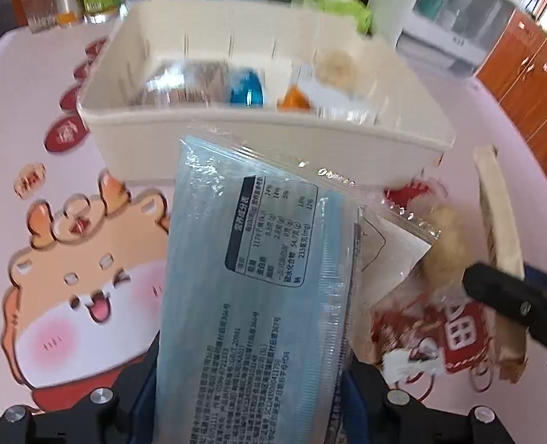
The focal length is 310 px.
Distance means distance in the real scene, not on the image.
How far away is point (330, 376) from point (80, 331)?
19.3 cm

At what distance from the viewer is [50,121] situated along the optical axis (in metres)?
0.280

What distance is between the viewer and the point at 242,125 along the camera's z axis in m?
0.217

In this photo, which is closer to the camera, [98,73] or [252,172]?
[252,172]

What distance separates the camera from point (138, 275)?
0.221 m

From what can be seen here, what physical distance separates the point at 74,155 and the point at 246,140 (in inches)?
7.09

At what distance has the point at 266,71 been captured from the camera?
0.388 m

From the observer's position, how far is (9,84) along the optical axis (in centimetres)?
30.4

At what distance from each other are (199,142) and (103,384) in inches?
7.33

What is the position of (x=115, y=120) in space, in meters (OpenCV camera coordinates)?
(-0.106, -0.074, 0.186)

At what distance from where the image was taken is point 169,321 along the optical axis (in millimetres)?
80

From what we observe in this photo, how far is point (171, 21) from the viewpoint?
1.077 ft

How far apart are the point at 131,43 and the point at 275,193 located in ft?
0.958

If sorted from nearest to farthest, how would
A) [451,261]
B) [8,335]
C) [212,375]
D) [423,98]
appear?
[212,375], [8,335], [451,261], [423,98]

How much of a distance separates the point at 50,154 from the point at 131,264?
0.164m

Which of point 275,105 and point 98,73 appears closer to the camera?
point 98,73

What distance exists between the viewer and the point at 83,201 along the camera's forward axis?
241mm

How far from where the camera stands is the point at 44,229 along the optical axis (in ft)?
0.716

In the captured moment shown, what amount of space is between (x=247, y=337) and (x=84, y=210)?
22.5 cm

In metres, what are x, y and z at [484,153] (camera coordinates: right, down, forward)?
(0.129, -0.045, 0.154)

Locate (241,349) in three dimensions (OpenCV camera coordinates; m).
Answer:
(-0.009, 0.036, 0.083)

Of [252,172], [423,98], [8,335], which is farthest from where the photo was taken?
[423,98]
